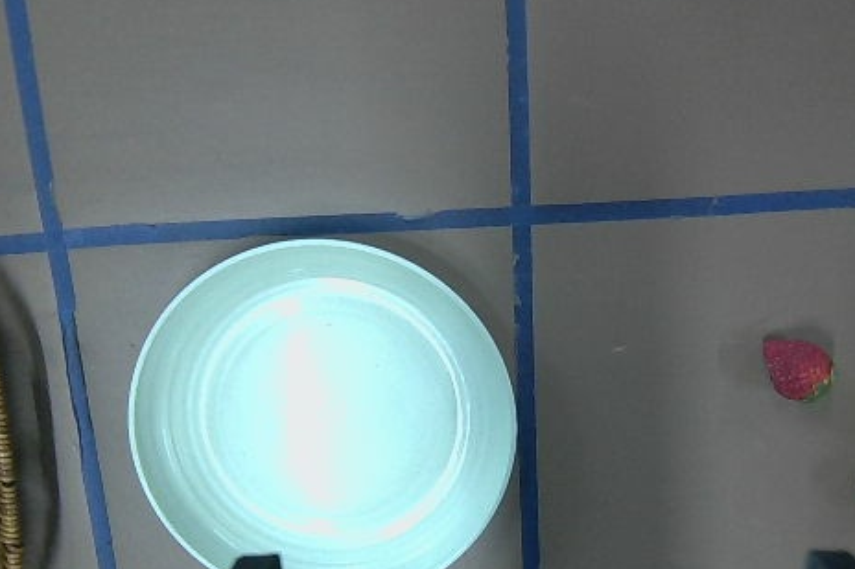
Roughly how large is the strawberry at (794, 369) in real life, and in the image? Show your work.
Real size: about 3.1 cm
Opposite edges: (767, 369), (831, 369)
Size in the image = 831 - 767 = 64 px
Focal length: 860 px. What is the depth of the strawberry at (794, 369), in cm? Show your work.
Depth = focal length * real size / size in the image = 860 * 3.1 / 64 = 41.7 cm
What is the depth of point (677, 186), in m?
0.441
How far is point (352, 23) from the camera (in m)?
0.417
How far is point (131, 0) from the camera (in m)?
0.412
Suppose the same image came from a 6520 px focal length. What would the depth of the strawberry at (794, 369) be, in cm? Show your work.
Depth = focal length * real size / size in the image = 6520 * 3.1 / 64 = 315.8 cm
